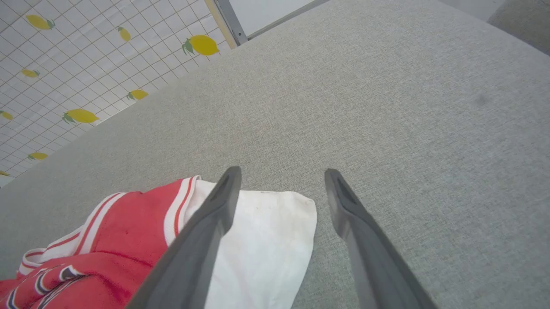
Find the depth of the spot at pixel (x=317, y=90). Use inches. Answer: approx. 9.1 in
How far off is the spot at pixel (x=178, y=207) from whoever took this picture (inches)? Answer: approx. 7.0 in
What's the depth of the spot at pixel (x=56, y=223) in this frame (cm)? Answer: approx. 25.7 cm
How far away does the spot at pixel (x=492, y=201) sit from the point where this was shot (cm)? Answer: approx. 13.4 cm
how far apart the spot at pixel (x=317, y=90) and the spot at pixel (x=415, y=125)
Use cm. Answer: approx. 10.0 cm
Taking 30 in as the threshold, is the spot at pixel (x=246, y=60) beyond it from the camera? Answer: no
